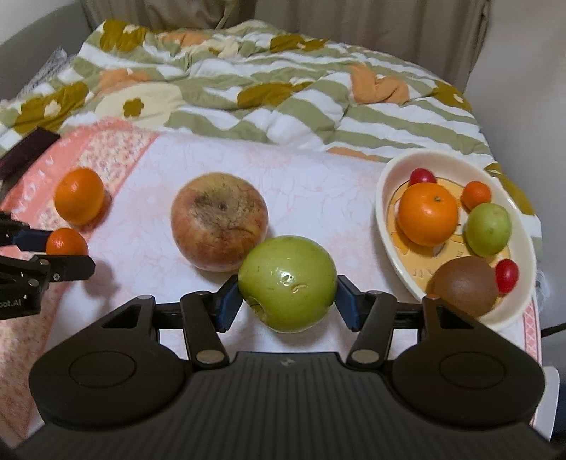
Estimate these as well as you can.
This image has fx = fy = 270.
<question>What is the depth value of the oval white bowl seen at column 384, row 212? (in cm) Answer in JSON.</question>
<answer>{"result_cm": 21.0}</answer>
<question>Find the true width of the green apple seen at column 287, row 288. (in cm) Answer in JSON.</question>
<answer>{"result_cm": 4.5}</answer>
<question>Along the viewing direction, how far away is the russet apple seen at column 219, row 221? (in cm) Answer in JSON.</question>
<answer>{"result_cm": 16.0}</answer>
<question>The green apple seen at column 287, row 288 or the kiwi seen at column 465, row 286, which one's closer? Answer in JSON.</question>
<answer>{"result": "green apple"}</answer>
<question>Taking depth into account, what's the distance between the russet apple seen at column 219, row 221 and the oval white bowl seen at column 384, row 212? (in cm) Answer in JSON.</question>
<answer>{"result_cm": 13.2}</answer>
